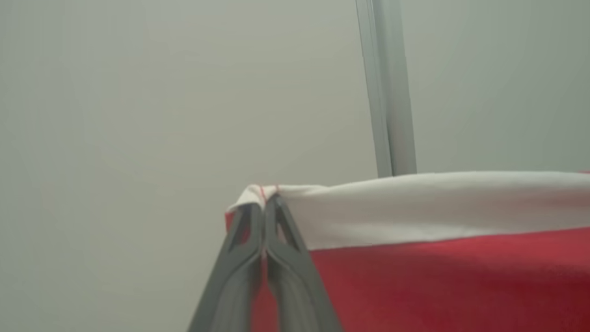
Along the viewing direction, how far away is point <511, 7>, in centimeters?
55.2 cm.
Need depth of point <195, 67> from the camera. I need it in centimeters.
41.8 cm.
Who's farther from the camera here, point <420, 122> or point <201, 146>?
Point <420, 122>.
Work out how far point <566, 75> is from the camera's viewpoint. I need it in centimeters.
60.0 cm.
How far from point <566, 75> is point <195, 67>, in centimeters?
64.4 cm.
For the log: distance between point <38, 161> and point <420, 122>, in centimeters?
53.6 cm.
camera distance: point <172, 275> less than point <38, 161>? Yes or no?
No.
